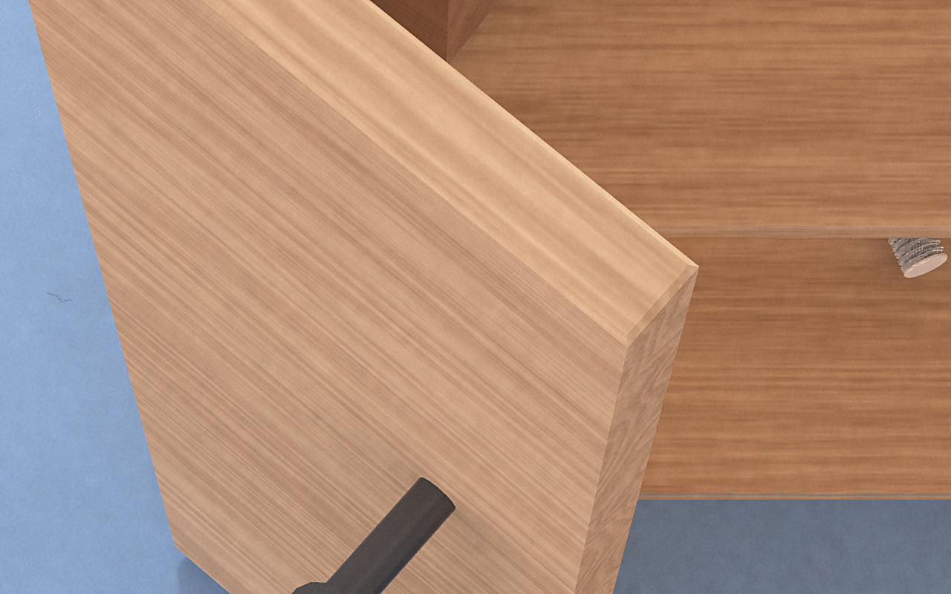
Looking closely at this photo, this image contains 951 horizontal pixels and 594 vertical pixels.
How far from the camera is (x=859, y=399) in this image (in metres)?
0.85

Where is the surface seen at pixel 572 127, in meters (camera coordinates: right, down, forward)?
(0.018, -0.032, 0.653)

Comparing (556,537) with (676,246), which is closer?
(556,537)

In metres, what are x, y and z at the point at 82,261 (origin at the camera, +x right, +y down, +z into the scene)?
(-0.097, -0.009, 0.863)

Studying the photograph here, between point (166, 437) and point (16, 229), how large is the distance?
0.514 feet

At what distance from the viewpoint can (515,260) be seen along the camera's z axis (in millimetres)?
435

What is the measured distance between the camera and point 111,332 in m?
0.86

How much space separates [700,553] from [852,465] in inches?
1.68

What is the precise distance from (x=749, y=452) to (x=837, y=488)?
2.3cm

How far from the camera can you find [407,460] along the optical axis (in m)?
0.57

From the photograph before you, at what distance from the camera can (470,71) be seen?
0.66m

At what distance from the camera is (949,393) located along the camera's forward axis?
850 mm

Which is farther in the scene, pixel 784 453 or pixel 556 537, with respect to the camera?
pixel 784 453

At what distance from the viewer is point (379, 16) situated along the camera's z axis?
1.449 feet

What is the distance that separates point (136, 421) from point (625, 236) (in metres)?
0.43

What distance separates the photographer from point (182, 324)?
617mm

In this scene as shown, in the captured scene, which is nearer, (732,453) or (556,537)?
(556,537)

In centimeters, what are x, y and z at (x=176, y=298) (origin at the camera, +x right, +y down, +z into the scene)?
(-5.2, 0.0, 60.4)

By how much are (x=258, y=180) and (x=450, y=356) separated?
1.46 inches

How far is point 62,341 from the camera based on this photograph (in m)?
0.86

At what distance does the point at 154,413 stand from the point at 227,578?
11.5 cm
